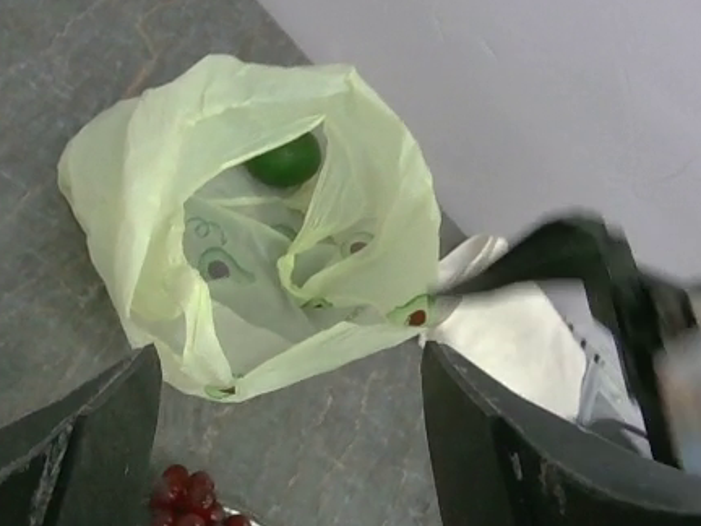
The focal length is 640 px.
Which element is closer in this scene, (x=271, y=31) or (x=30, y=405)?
(x=30, y=405)

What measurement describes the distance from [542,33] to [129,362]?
73.8cm

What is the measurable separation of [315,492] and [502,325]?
321mm

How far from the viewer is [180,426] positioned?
50.5cm

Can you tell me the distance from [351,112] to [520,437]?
0.520 meters

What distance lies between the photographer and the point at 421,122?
871 millimetres

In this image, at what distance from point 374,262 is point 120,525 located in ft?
1.644

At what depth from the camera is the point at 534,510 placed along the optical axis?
0.080 meters

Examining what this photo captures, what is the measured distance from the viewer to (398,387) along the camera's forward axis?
0.678 meters

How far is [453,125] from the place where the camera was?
855 millimetres

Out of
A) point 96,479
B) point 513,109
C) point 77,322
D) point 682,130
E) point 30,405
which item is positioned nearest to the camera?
point 96,479

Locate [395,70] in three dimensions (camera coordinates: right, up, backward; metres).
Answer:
(0.057, 0.252, -0.849)

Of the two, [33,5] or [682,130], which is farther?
[682,130]

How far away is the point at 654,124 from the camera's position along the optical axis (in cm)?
75.5

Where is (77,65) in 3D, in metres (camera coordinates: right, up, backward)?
(-0.267, 0.192, -0.601)

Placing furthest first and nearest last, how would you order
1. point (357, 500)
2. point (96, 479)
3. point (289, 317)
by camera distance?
point (289, 317)
point (357, 500)
point (96, 479)

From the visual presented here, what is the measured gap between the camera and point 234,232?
62.6 centimetres

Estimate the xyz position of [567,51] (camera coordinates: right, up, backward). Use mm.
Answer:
(246, 242, -752)

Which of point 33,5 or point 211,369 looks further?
point 33,5

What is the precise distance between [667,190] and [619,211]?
6.0cm

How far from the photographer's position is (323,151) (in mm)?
674

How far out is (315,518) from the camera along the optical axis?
1.790 ft

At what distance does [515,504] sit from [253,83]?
1.629ft
